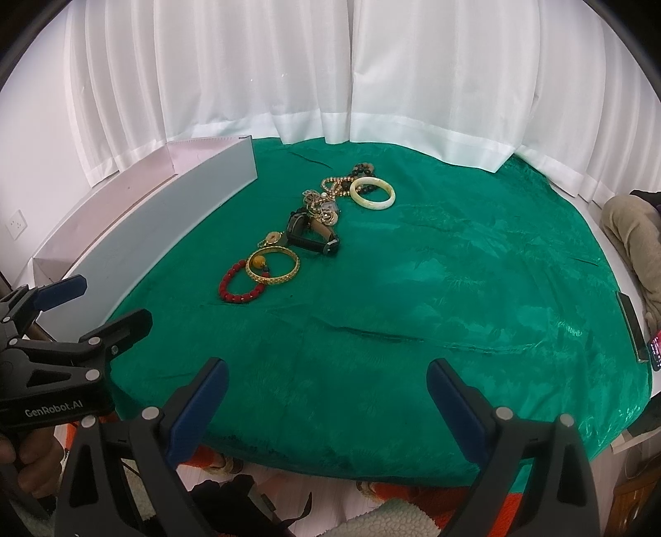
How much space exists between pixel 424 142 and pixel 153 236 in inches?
25.60

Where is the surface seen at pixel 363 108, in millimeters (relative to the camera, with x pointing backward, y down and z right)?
(-543, -461, 98)

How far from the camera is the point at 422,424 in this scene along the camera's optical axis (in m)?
0.191

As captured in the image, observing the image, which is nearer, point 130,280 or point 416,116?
point 130,280

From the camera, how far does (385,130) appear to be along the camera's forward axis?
584 millimetres

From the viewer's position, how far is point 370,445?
0.603ft

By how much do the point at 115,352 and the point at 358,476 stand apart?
8.42 inches

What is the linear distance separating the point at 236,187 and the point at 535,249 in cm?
57.5

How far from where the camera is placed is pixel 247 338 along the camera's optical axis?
0.256 m

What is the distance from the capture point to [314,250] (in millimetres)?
337

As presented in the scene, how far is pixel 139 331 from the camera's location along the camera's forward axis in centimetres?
11.4

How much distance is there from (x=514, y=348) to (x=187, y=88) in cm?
102.2

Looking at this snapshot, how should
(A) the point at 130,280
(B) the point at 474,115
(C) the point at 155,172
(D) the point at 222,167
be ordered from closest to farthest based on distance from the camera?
(A) the point at 130,280 < (D) the point at 222,167 < (B) the point at 474,115 < (C) the point at 155,172

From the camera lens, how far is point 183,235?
1.238ft

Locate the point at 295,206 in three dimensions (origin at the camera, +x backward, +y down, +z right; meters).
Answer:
(-0.417, -0.134, -0.052)

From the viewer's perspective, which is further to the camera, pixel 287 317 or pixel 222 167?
pixel 222 167

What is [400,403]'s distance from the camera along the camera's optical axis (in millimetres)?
207
